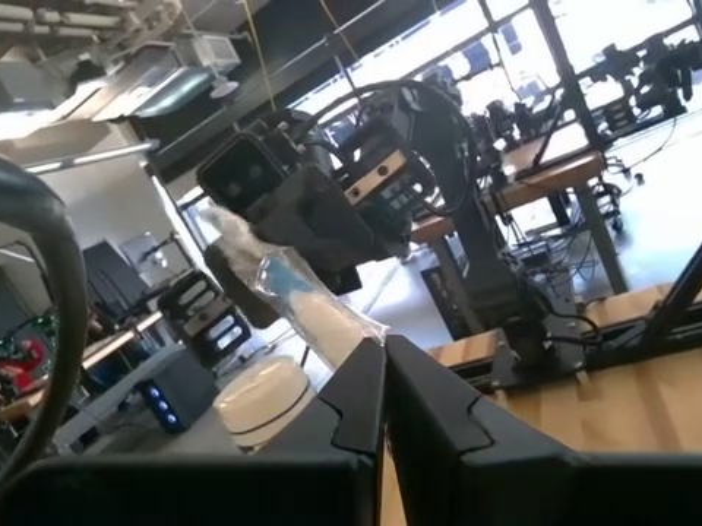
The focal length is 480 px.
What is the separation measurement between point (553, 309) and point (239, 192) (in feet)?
1.617

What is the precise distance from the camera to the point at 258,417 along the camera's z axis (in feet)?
1.639

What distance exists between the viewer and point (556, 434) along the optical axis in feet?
1.780

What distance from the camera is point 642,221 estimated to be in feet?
9.982

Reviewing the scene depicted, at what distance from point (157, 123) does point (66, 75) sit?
1391mm

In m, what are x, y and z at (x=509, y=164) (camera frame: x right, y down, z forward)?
(0.719, -0.448, 2.161)

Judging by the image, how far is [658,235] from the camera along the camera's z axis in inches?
107.59

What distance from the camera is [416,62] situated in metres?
4.417

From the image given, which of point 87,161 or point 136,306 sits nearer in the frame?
point 136,306

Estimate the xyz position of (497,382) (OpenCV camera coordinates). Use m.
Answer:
(0.204, 0.166, 0.660)

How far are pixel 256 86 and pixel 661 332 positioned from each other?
5069 mm

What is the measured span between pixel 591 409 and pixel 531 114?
8.853ft

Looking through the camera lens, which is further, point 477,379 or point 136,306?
point 136,306

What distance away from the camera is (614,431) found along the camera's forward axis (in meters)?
0.503

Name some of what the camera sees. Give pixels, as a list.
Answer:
- long clear-wrapped toothbrush packet [304, 306]

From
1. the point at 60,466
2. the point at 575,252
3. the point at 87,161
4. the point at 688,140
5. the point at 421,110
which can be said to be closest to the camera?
the point at 60,466

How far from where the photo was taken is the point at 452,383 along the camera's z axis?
80mm

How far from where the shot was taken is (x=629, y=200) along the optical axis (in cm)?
348.9
